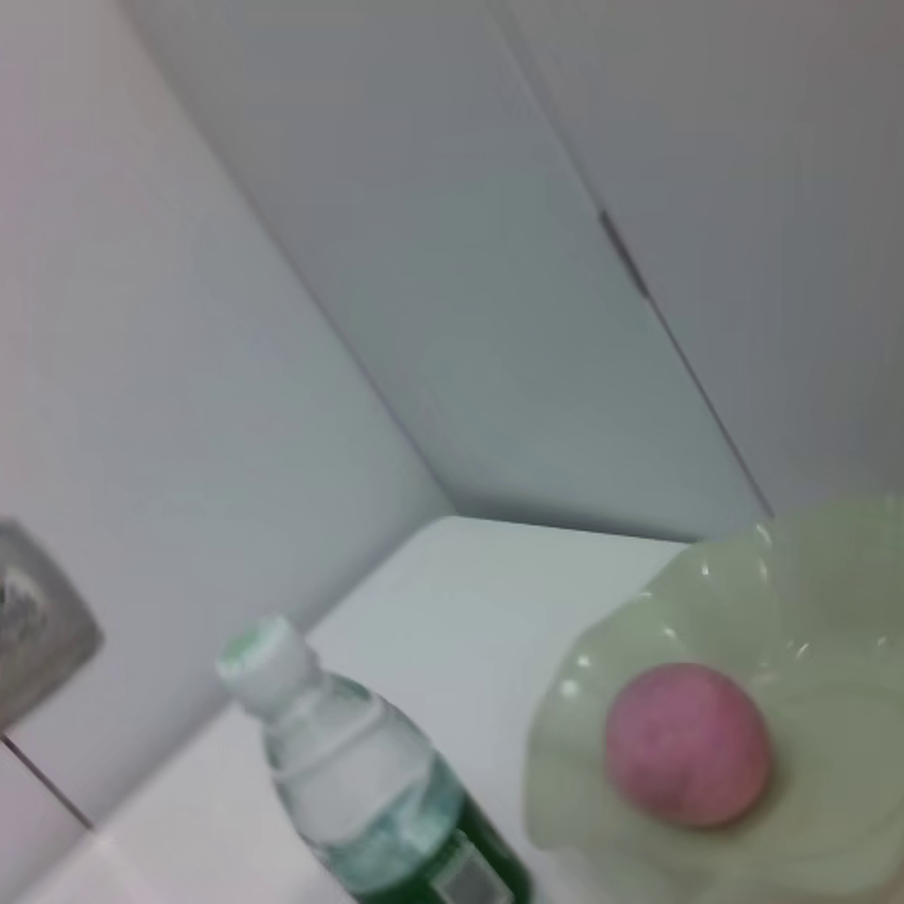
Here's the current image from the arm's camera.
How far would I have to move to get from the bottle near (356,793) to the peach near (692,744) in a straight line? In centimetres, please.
13.0
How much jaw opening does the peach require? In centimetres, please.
6.7
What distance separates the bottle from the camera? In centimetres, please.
41.4
